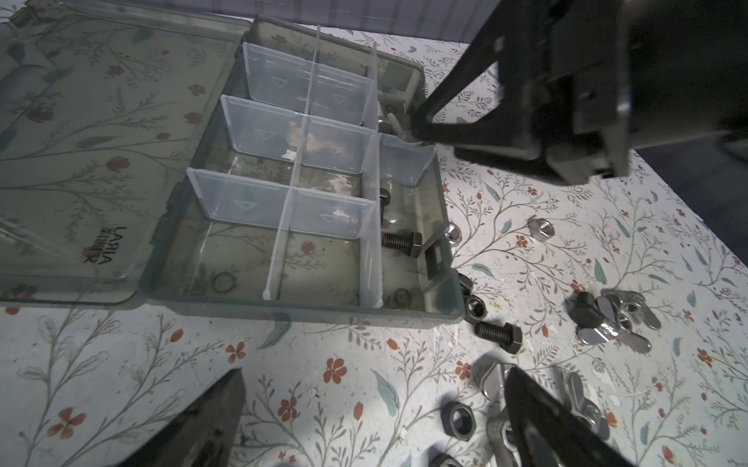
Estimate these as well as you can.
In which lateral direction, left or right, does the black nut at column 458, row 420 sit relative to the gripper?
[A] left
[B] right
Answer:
[B] right
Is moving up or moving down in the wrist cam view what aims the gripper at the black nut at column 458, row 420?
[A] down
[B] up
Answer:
[A] down
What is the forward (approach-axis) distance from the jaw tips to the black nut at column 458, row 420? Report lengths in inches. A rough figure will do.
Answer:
2 in
